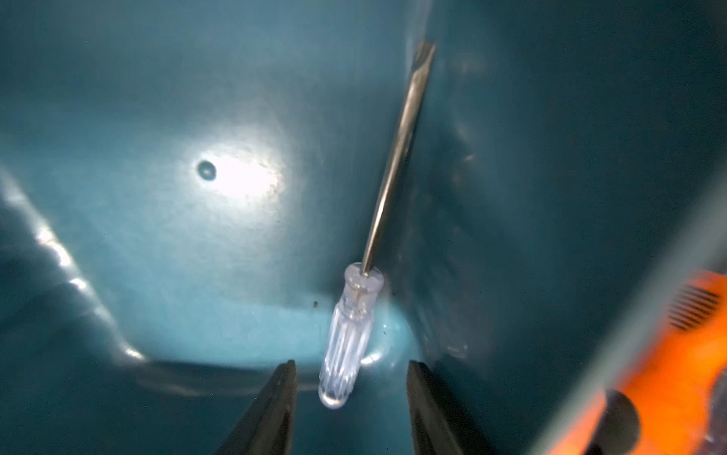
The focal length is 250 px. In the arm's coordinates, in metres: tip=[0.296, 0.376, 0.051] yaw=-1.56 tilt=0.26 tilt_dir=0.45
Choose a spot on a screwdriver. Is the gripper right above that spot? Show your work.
Screwdriver: pixel (350, 334)
Going straight down, the gripper lands at: (359, 349)
Offset right in the picture ≈ -0.004 m
Offset up in the picture ≈ 0.007 m
Picture right, in the arm's axes = (cos(yaw), sin(yaw)) = (cos(-1.56), sin(-1.56)) = (0.011, -1.000)
Picture up, in the arm's axes = (-sin(yaw), cos(yaw)) = (1.000, 0.011)
Move = offset right * picture right + offset up * picture up = -0.004 * (0.011, -1.000) + 0.007 * (1.000, 0.011) = (0.007, 0.004) m
Target = tip + move = (0.296, 0.376) + (0.007, 0.004) = (0.303, 0.380) m
Distance to move = sqrt(0.007^2 + 0.004^2) = 0.008 m
Lined up (within 0.02 m)? 0.008 < 0.02, so yes
